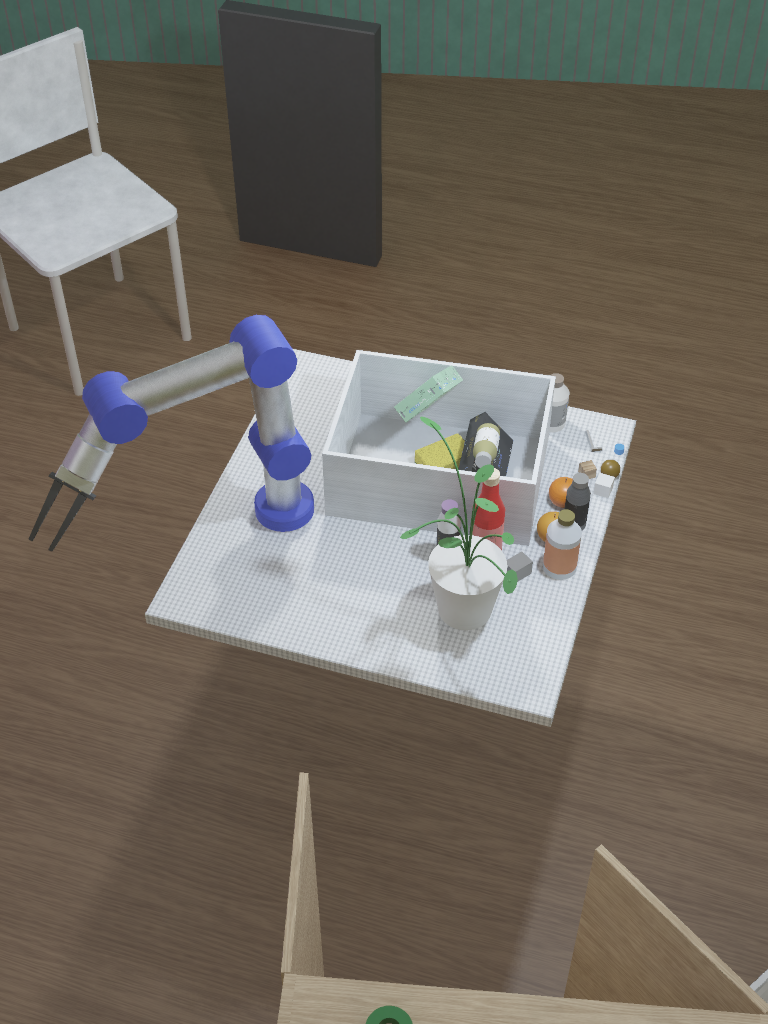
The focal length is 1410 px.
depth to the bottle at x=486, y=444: 8.8 feet
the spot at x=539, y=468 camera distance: 8.6 feet
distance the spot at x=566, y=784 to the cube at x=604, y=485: 2.7 feet
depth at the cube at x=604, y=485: 9.1 feet
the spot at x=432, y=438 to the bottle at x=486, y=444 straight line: 0.8 feet
